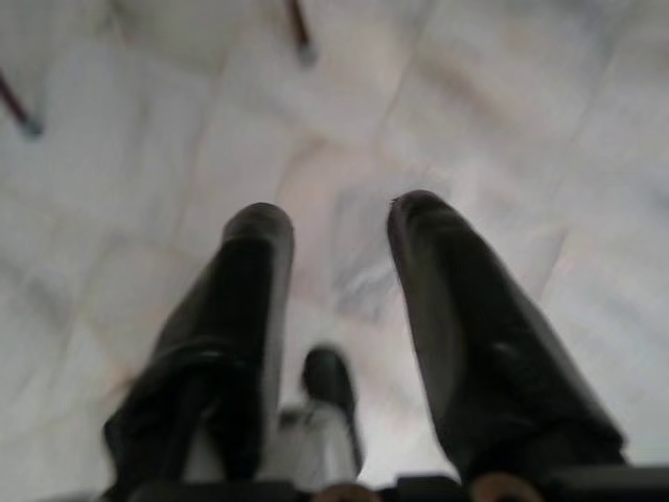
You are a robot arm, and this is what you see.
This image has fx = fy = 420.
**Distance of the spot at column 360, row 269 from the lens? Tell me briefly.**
61.6 centimeters from the camera.

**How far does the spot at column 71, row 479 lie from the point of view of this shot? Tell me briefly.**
62.4 centimeters.

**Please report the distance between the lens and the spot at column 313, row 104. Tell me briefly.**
Roughly 63.1 centimeters from the viewpoint.

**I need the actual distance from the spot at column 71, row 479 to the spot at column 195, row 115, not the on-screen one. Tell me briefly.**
Somewhere around 57.9 centimeters.

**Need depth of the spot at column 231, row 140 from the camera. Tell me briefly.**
Approximately 63.7 centimeters.

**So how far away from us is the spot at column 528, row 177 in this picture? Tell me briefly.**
60.4 centimeters, roughly.

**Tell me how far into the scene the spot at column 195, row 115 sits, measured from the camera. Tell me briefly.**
Somewhere near 64.8 centimeters.

